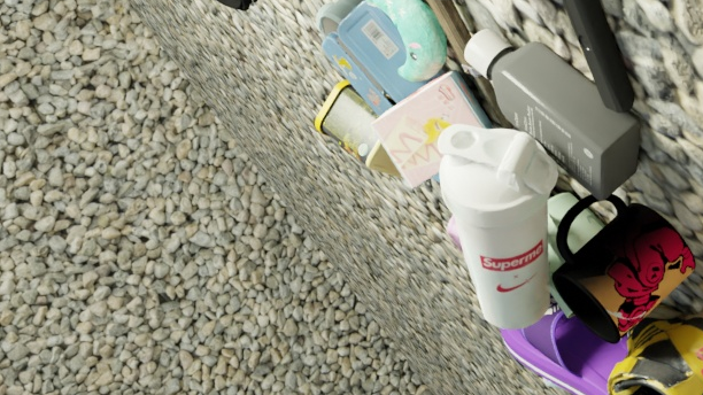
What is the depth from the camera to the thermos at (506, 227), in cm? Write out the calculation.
Edges: (501, 128), (501, 329)
Real span across the view ≈ 17.9 cm
Span in the image = 329 − 128 = 201 px
Focal length ≈ 1050 px
Depth = focal length × real span ÷ span in the image = 1050 × 17.9 ÷ 201 = 93.5 cm
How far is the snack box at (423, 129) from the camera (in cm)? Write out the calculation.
Edges: (388, 157), (474, 100)
Real span across the view ≈ 10.4 cm
Span in the image = √((474 − 388)² + (157 − 100)²) = 103 px
Depth = focal length × real span ÷ span in the image = 1050 × 10.4 ÷ 103 = 106.0 cm
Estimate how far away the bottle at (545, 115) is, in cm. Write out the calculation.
Edges: (473, 35), (635, 172)
Real span across the view ≈ 17.9 cm
Span in the image = √((635 − 473)² + (172 − 35)²) = 212 px
Depth = focal length × real span ÷ span in the image = 1050 × 17.9 ÷ 212 = 88.7 cm
